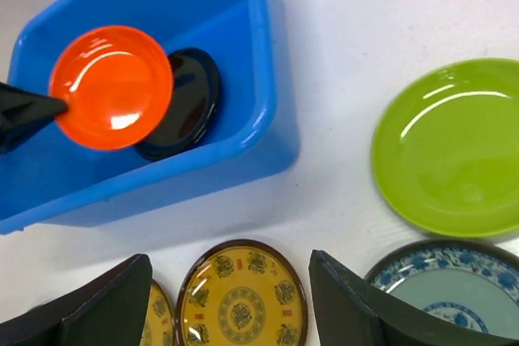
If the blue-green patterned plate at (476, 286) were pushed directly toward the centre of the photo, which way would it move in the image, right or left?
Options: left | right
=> left
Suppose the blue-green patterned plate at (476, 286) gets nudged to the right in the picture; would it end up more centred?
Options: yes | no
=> no
